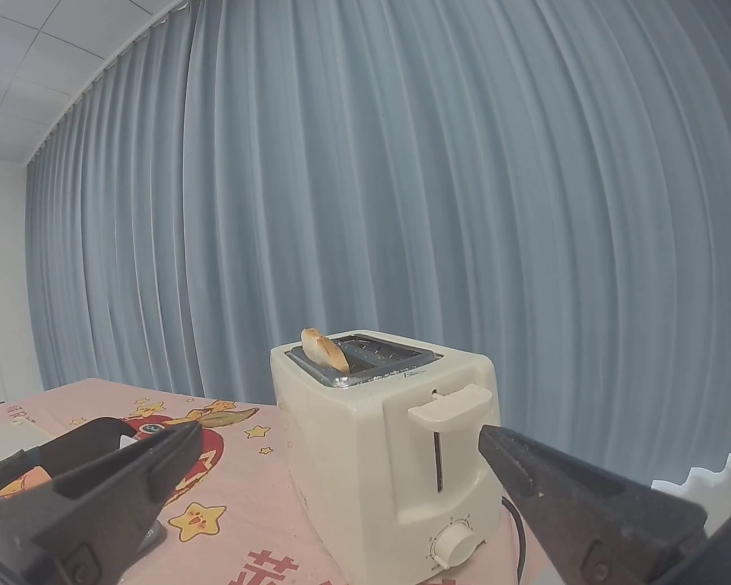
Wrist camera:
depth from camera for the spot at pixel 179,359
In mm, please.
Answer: 1234 mm
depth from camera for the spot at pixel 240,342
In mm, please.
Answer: 1121 mm
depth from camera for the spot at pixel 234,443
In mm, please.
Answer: 385 mm
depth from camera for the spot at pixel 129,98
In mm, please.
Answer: 1292 mm
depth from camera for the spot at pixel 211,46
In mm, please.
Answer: 1083 mm
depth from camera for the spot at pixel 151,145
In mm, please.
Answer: 1192 mm
